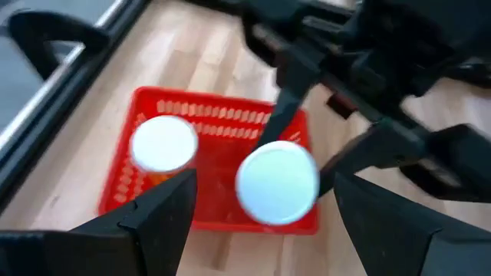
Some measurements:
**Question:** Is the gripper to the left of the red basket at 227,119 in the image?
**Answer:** No

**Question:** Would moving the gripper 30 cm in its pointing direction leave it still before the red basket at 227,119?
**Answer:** No

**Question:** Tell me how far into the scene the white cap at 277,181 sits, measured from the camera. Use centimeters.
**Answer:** Approx. 11 cm

